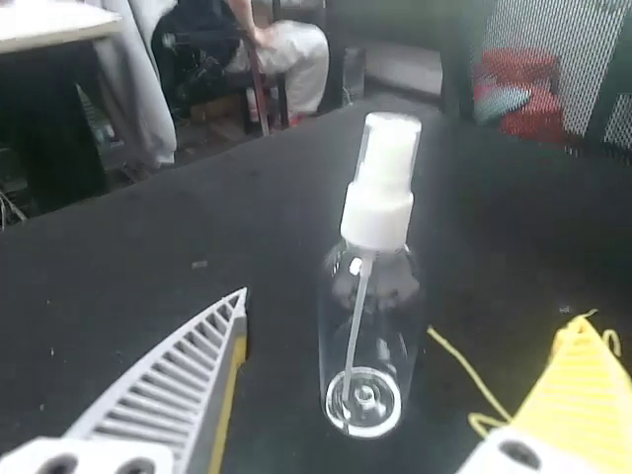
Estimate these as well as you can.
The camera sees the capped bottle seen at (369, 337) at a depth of 172 mm.
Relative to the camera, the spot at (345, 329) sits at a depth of 174 mm.
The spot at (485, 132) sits 506 mm from the camera.
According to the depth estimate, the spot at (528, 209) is 369 mm from the camera.
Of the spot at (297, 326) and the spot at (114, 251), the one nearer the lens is the spot at (297, 326).
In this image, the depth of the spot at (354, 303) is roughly 166 mm.
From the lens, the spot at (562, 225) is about 348 mm away.
